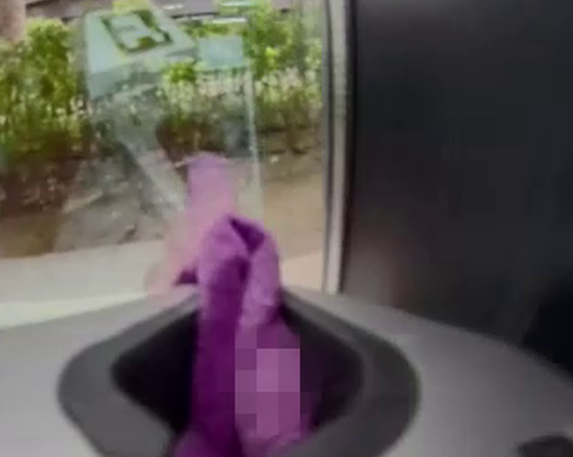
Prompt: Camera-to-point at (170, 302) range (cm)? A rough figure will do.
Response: ~9cm

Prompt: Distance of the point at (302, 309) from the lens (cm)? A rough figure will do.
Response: ~10cm

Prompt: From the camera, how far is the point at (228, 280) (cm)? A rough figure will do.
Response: ~10cm

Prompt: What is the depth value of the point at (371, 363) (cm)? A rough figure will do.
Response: ~7cm

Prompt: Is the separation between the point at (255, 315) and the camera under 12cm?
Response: Yes

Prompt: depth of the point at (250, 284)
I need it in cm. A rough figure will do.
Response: ~10cm

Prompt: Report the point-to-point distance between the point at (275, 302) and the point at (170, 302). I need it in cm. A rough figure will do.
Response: ~4cm

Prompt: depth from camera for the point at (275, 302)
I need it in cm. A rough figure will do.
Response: ~10cm

